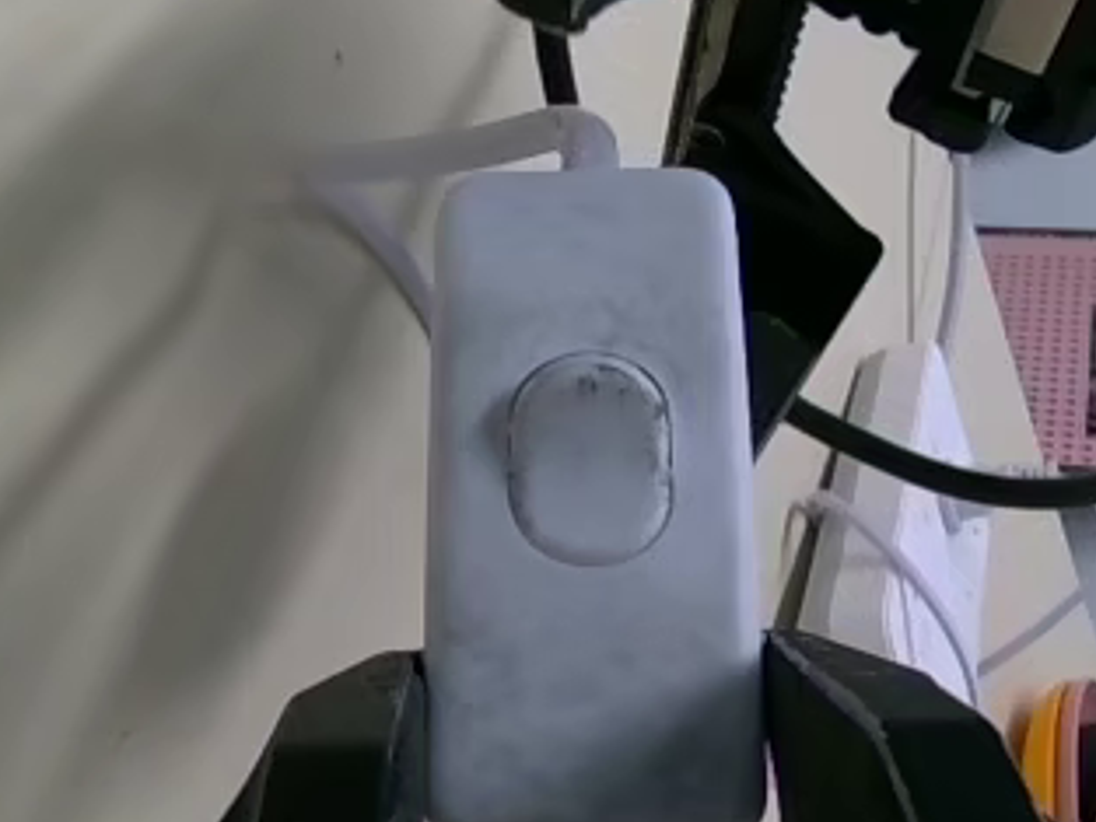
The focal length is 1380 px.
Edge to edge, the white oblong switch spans 0.011m.
